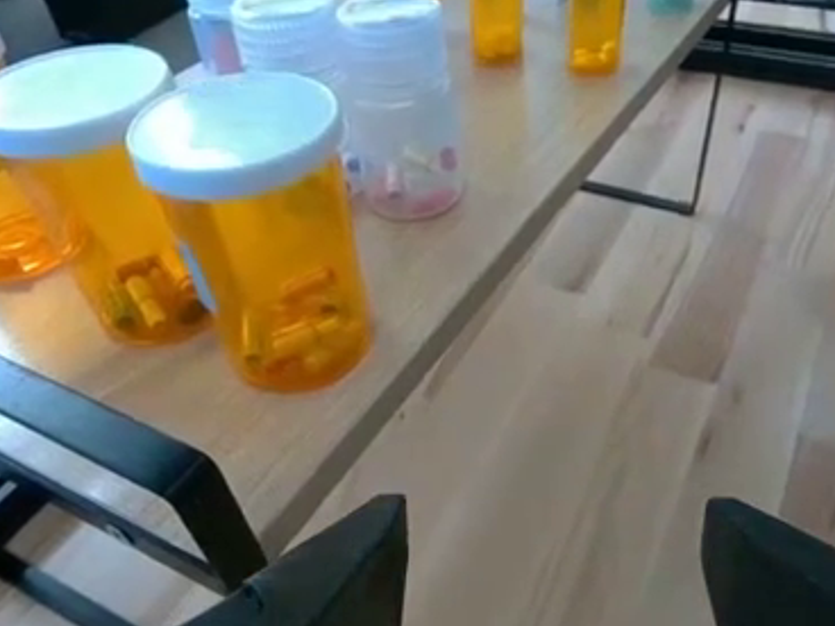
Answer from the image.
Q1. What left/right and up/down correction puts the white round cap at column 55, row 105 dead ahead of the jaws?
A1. left by 109 mm; up by 63 mm

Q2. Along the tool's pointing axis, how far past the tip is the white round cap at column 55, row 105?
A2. 78 mm

